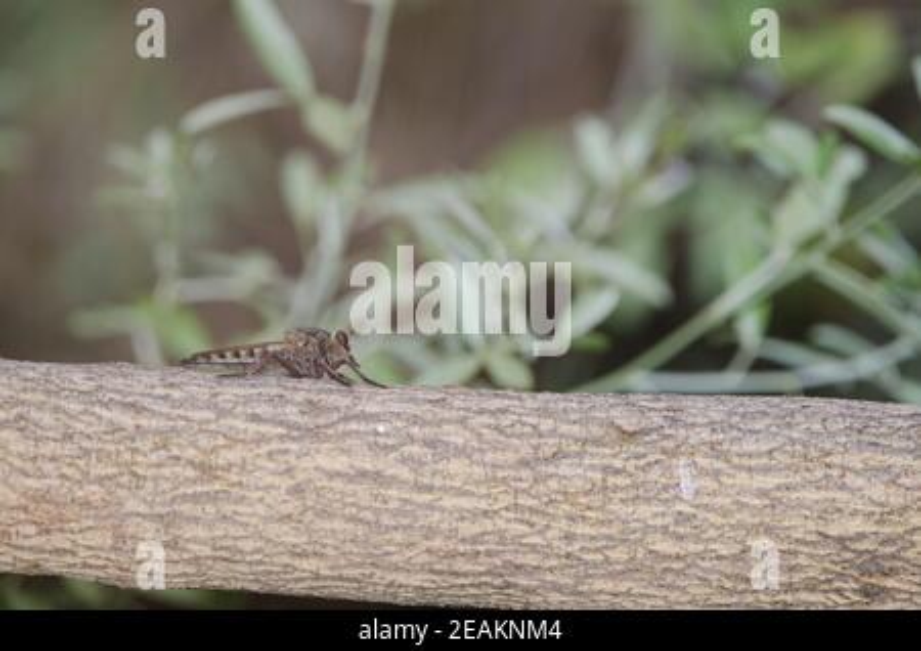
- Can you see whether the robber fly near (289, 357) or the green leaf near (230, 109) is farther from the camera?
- The green leaf
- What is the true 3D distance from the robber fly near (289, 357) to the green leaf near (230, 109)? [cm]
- Approx. 7.1 cm
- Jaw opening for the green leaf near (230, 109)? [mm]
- Approx. 4 mm
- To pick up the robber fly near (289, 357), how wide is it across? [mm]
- Approx. 6 mm
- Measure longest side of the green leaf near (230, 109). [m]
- Approx. 0.018 m
